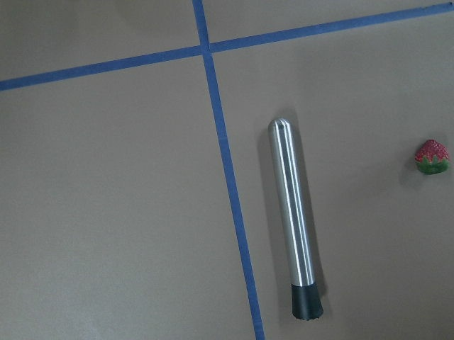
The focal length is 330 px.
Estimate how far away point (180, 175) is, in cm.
34.7
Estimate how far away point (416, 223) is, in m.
0.362
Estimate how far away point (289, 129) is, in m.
0.334
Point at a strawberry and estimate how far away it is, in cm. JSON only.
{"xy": [433, 156], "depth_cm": 33.3}
